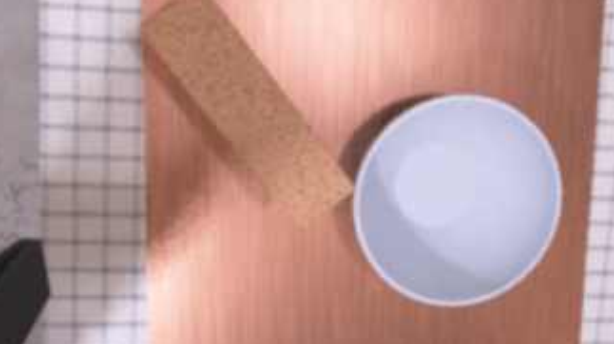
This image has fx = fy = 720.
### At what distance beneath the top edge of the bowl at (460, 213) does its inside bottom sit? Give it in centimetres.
6.3

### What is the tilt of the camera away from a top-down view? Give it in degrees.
13

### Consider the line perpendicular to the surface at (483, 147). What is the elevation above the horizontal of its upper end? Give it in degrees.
51

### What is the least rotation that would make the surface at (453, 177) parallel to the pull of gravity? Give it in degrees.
90

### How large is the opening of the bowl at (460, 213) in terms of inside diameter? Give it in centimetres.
15.4

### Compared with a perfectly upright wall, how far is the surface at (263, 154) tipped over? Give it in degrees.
90

